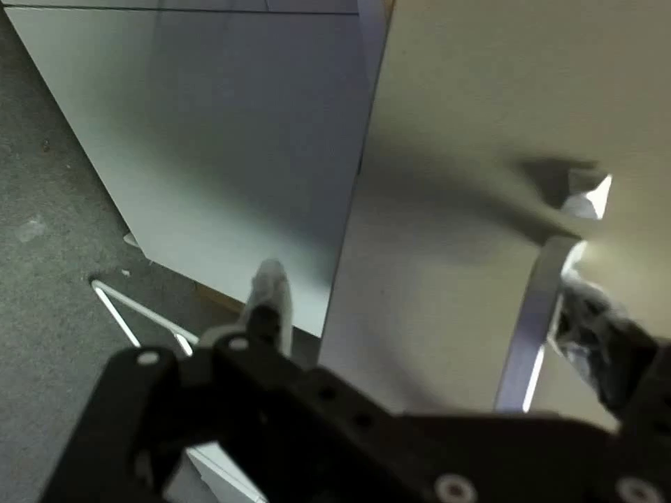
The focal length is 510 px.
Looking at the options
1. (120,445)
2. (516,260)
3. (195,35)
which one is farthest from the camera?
(195,35)

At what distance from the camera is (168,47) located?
67.1 centimetres

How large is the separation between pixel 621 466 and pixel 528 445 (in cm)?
1.7

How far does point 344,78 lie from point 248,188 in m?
0.279

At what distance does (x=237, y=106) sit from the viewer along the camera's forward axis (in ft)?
2.152

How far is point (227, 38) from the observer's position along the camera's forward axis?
0.592 m

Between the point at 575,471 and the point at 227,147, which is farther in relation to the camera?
the point at 227,147

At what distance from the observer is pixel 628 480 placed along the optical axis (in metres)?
0.072

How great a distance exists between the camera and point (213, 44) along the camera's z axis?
61.3 centimetres

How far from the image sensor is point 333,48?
1.677ft

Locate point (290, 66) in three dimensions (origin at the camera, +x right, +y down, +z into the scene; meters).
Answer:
(-0.049, -0.201, 0.556)

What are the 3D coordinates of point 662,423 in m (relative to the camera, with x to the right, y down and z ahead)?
(0.055, 0.029, 0.088)

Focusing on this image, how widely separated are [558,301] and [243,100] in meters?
0.550

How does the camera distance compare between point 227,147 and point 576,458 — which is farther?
point 227,147

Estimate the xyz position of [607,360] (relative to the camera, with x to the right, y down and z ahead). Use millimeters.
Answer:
(70, 28, 136)

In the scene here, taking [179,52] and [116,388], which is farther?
[179,52]

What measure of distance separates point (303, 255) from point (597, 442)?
2.248 ft

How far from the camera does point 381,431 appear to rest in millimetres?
82

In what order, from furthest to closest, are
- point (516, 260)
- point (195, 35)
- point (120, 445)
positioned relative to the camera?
1. point (195, 35)
2. point (516, 260)
3. point (120, 445)

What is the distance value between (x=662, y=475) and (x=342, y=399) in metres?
0.048

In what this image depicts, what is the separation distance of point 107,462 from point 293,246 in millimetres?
692

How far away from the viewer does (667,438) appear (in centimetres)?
8.4

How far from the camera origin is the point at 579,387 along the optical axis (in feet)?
0.672
